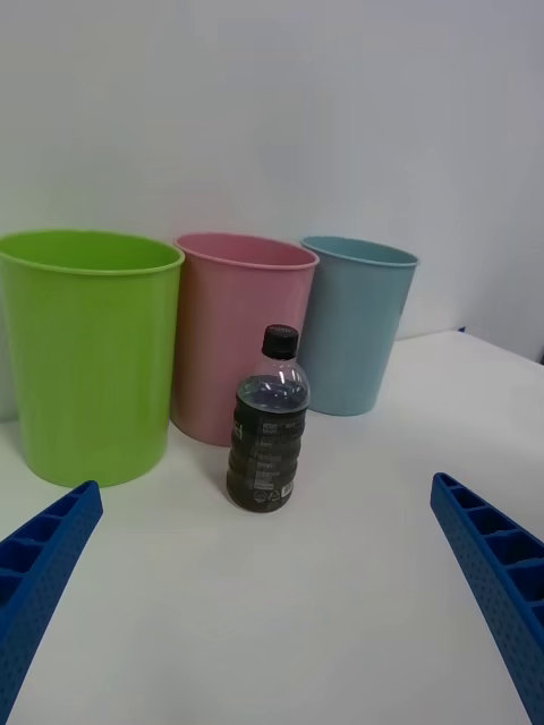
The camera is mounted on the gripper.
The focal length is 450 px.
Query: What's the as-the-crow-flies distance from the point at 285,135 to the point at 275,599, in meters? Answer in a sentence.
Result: The actual distance between the point at 285,135 and the point at 275,599 is close to 0.545 meters.
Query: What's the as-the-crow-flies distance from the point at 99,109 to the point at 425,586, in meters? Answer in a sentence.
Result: The actual distance between the point at 99,109 and the point at 425,586 is close to 0.548 meters.
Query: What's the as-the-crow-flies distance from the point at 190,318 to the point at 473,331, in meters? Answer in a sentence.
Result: The actual distance between the point at 190,318 and the point at 473,331 is close to 0.901 meters.
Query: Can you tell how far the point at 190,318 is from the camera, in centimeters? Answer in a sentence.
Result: From the lens, the point at 190,318 is about 47.9 centimeters away.
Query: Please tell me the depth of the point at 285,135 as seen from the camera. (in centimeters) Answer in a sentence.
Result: From the viewpoint of this photo, the point at 285,135 is 58.7 centimeters away.
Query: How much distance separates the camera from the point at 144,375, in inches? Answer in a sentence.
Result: Measured from the camera, the point at 144,375 is 16.3 inches away.
